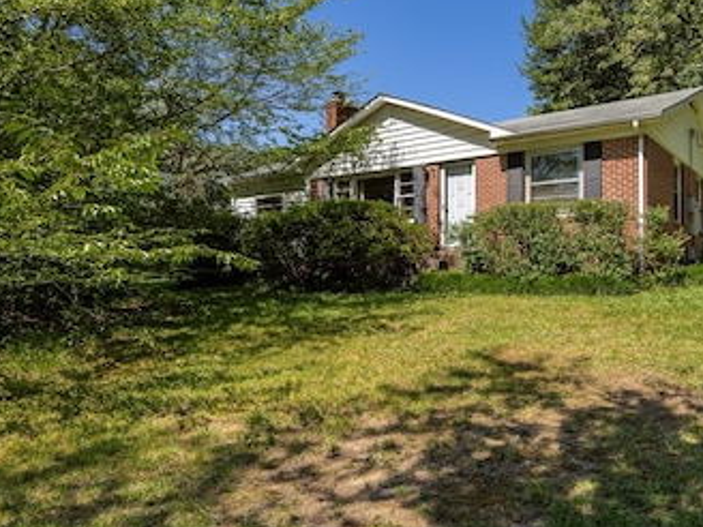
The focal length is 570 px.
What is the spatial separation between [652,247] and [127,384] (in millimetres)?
8745

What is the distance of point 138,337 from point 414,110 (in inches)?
369

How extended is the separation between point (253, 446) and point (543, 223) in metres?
7.89

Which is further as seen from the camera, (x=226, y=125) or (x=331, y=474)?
(x=226, y=125)

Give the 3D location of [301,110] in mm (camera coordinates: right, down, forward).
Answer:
(-934, -3162, 12204)

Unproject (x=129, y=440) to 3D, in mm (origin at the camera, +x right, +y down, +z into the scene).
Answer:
(-1404, 1162, 3969)

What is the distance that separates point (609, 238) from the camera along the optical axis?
9.47m

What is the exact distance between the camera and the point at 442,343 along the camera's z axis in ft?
20.0

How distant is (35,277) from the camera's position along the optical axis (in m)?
5.63

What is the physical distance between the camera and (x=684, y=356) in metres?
4.95

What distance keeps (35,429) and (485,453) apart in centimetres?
313

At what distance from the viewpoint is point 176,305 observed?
966 centimetres

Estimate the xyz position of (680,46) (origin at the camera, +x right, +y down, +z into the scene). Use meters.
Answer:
(10.36, -6.82, 16.64)

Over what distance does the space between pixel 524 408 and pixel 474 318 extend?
350 centimetres

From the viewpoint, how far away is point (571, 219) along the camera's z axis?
1000cm

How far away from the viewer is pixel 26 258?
545 centimetres

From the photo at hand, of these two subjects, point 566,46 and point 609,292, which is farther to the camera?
point 566,46

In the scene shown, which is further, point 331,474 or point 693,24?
point 693,24

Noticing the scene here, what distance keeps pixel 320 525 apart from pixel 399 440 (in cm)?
106

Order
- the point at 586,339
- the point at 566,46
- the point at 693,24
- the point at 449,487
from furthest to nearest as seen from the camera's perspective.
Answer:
1. the point at 566,46
2. the point at 693,24
3. the point at 586,339
4. the point at 449,487

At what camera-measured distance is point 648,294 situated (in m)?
8.65

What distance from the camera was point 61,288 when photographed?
6.48 meters

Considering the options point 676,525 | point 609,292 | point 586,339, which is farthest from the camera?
point 609,292
